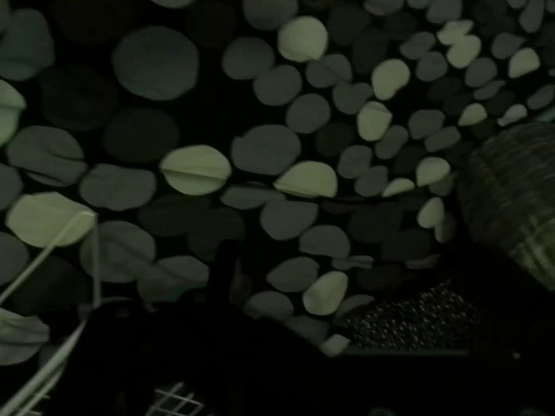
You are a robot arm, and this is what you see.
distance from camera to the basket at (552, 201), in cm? The basket at (552, 201) sits about 52.8 centimetres away.
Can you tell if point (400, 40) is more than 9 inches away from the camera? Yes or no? yes
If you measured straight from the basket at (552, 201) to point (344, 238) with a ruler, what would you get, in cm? Roughly 27.4 centimetres.
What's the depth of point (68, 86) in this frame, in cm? 43.6 centimetres or so.
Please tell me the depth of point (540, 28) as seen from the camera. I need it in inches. Approximately 21.2 inches.
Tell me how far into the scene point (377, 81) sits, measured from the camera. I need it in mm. It's about 520 millimetres away.
